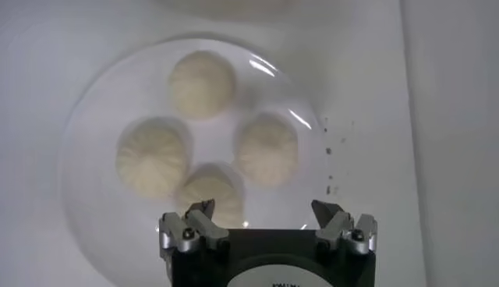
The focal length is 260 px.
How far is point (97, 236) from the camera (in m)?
0.29
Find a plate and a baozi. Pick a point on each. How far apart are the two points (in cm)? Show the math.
Plate: pixel (97, 207), depth: about 28.9 cm
Baozi: pixel (267, 150), depth: about 34.2 cm
Difference across the image: about 20.6 cm
Depth difference = 34.2 - 28.9 = 5.3 cm
Straight-line distance = sqrt(difference across the image^2 + depth difference^2) = sqrt(20.6^2 + 5.3^2) = 21.3 cm
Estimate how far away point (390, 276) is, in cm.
36.9
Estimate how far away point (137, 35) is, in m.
0.33
